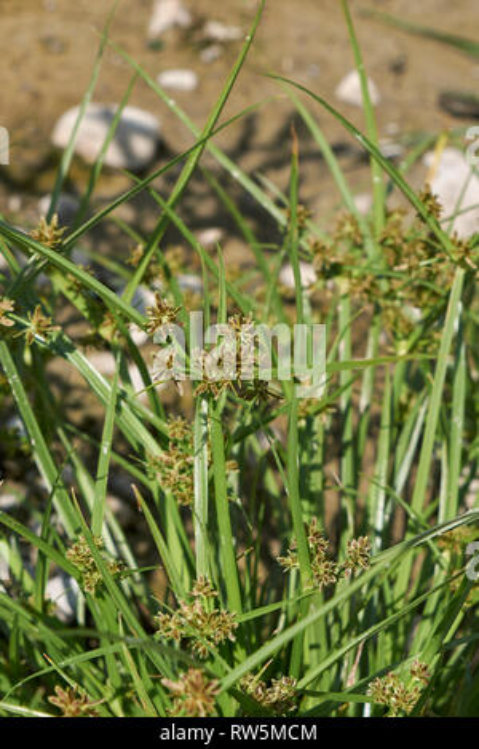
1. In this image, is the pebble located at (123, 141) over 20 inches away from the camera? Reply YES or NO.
YES
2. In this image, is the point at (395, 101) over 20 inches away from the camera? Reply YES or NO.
YES
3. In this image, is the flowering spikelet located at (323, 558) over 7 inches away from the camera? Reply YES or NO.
YES
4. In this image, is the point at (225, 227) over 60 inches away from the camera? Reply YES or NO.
NO
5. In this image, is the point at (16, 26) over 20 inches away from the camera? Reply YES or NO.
YES
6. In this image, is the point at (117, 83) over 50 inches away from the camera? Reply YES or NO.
NO
